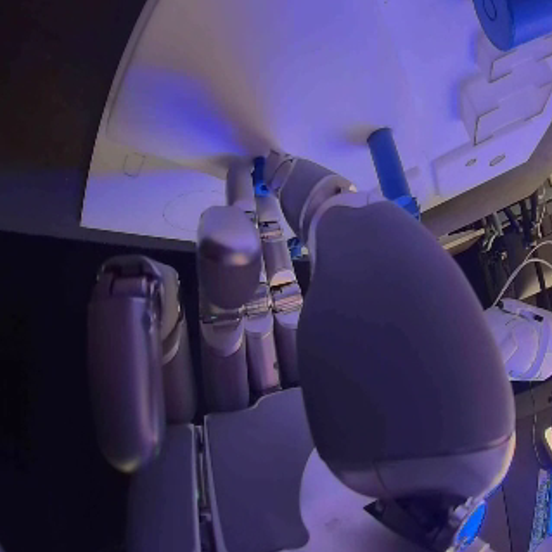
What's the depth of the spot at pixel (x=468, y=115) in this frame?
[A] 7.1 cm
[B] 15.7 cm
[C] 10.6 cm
C
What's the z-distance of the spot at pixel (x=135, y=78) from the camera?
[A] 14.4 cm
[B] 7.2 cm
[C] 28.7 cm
B
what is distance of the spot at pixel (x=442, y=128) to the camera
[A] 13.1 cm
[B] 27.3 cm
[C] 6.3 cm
A
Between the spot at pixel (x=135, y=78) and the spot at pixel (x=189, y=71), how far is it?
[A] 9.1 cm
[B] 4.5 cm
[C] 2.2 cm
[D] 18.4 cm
C
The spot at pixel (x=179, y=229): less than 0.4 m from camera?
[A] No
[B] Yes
B
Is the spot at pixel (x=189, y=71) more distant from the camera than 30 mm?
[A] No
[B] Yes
B
